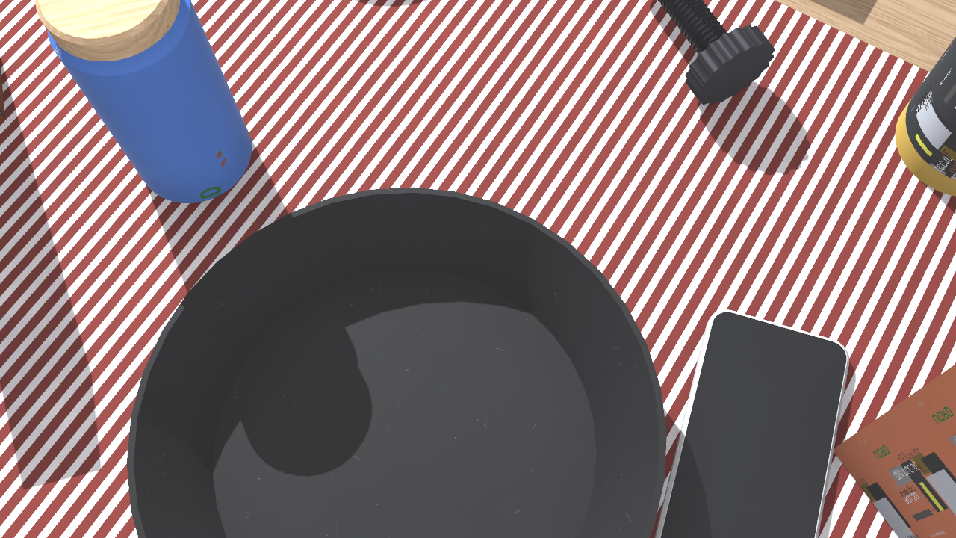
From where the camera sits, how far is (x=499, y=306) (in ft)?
1.626

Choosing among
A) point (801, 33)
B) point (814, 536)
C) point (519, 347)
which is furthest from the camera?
point (801, 33)

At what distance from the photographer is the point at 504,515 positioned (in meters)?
0.454

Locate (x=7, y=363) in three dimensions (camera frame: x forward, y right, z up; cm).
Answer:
(49.1, -24.0, -4.8)

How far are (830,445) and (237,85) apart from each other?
0.375m

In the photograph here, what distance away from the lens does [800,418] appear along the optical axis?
46.6 centimetres

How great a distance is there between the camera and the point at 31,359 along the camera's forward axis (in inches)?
19.36

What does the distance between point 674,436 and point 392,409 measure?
0.457 feet

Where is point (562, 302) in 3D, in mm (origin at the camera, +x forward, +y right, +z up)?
(478, 42, -17)

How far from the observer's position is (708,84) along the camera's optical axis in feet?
1.703

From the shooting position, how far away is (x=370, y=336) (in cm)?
49.0

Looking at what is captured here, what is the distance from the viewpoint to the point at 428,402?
0.476 metres

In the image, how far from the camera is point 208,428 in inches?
18.39

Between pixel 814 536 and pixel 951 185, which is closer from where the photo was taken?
pixel 814 536

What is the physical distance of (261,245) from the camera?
471 millimetres

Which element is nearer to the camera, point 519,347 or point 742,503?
point 742,503

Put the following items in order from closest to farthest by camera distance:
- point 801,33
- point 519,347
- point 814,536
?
point 814,536, point 519,347, point 801,33

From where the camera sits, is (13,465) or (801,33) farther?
(801,33)

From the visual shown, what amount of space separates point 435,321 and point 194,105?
15.7 cm

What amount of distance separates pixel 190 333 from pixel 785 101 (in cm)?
34.8

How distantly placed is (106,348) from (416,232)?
0.558 feet

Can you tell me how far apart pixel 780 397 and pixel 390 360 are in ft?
0.633

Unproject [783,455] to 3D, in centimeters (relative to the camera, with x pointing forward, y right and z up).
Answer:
(45.9, 14.6, -8.9)
